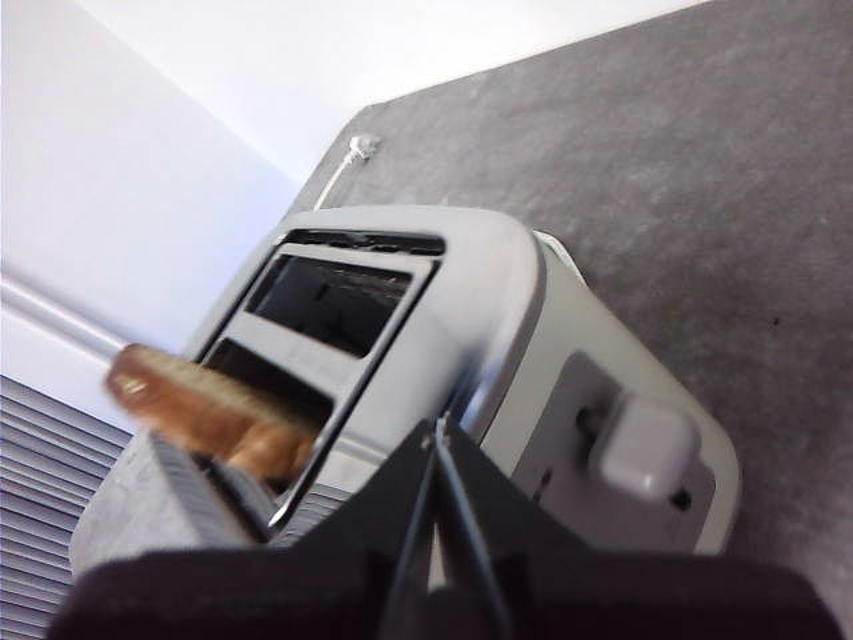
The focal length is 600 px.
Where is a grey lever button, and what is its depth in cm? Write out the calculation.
Pixel: (647, 443)
Edges: (625, 491), (665, 406)
Size in pixels = sqrt((665 - 625)**2 + (491 - 406)**2) = 94 px
Actual size ~ 2.7 cm
Depth = focal length * actual size / size in pixels = 600 * 2.7 / 94 = 17.2 cm
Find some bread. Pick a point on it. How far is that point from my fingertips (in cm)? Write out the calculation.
Where the fingertips would meet: at (441, 462), depth ~ 12.3 cm
Bread: at (205, 412), depth ~ 22.0 cm
Forward = object depth - fingertip depth = 22.0 - 12.3 = 9.7 cm
Right of the fingertips ~ -8.5 cm
Down from the fingertips ~ 0.5 cm
Total distance = sqrt(forward**2 + right**2 + down**2) = sqrt(9.7**2 + (-8.5)**2 + 0.5**2) = 12.9 cm
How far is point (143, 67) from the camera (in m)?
1.10
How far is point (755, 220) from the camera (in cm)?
35.5
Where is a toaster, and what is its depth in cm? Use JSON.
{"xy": [445, 276], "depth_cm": 20.0}
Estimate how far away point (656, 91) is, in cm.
48.7
